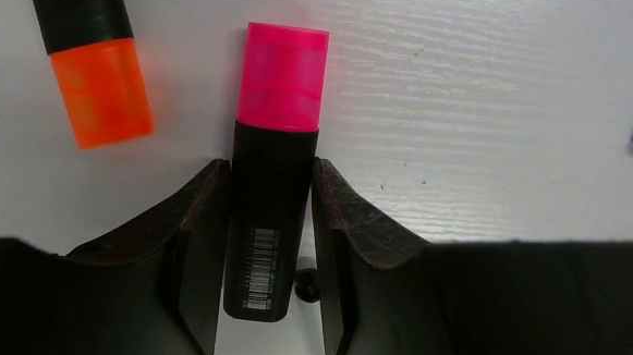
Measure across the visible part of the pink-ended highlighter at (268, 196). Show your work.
True size ≈ 9.9 cm
Opposite edges: (253, 319), (289, 27)
Size in pixels = √((289 - 253)² + (319 - 27)²) = 294 px
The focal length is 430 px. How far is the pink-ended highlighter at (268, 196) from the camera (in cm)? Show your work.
Depth = focal length · true size / size in pixels = 430 · 9.9 / 294 = 14.5 cm
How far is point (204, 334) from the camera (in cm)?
10.7
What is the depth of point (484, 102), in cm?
15.1
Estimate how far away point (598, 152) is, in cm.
15.6
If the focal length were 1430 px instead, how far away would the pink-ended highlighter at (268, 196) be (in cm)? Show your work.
Depth = focal length · true size / size in pixels = 1430 · 9.9 / 294 = 48.2 cm
